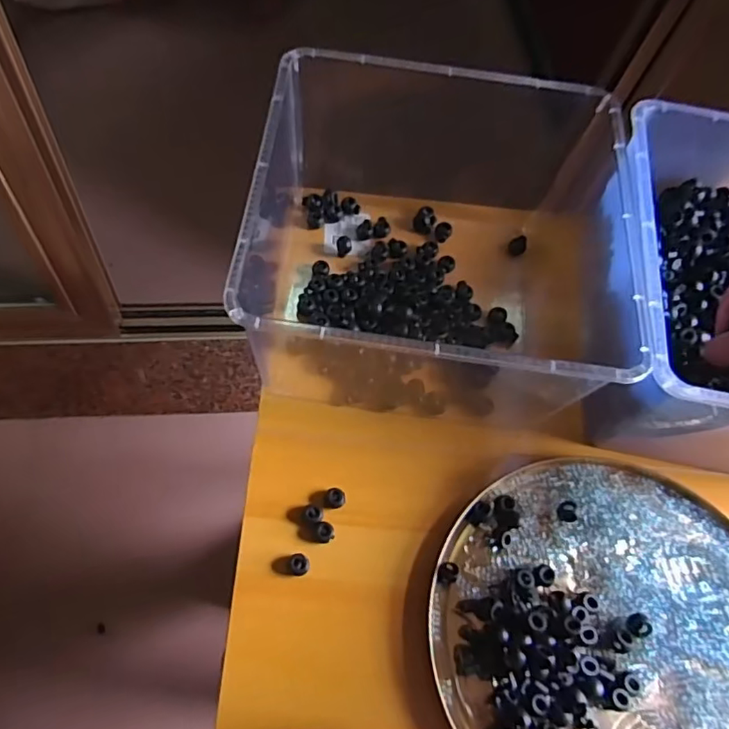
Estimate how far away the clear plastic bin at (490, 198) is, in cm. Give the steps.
Edge pixels: (225, 281), (642, 281)
Actual span ~ 37.2 cm
Apparent span = 642 - 225 = 417 px
Focal length ~ 550 px
Distance from the camera = focal length * actual span / apparent span = 550 * 37.2 / 417 = 49.1 cm
